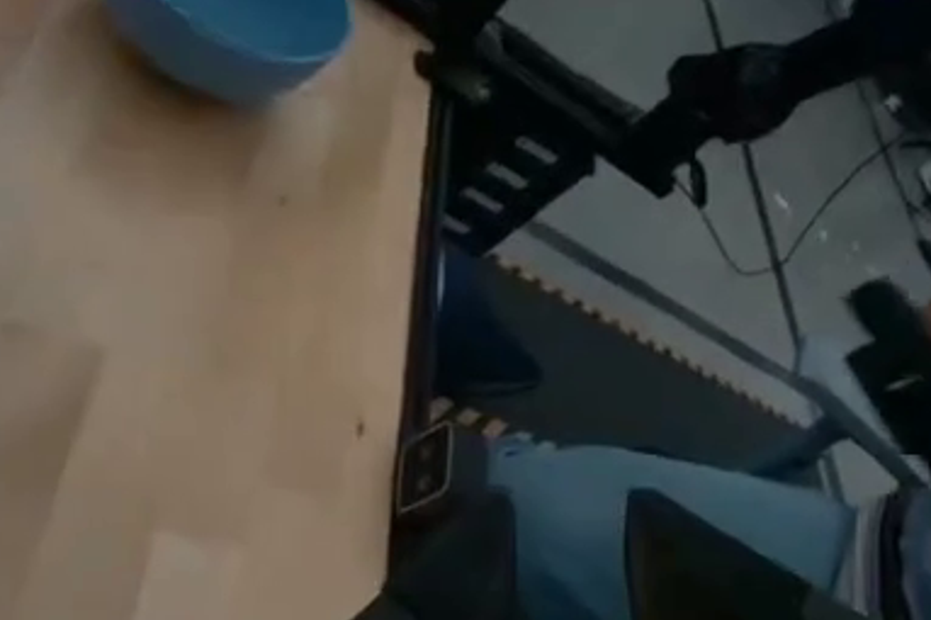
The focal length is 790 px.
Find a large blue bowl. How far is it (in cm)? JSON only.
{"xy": [234, 13], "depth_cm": 51.5}
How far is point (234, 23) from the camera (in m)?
0.515
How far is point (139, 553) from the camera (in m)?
0.348
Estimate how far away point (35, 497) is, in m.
0.330
